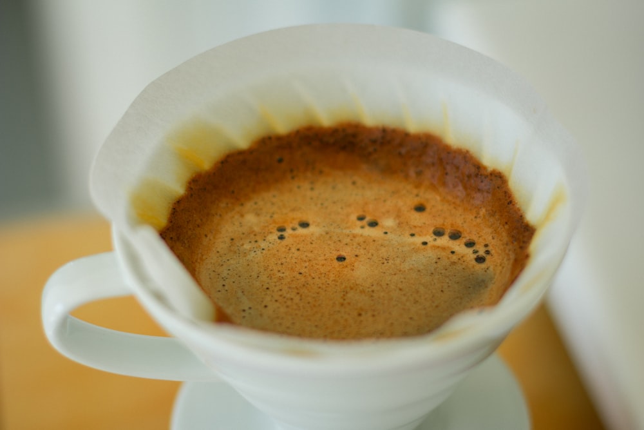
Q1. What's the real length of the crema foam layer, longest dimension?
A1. 9.4cm end to end.

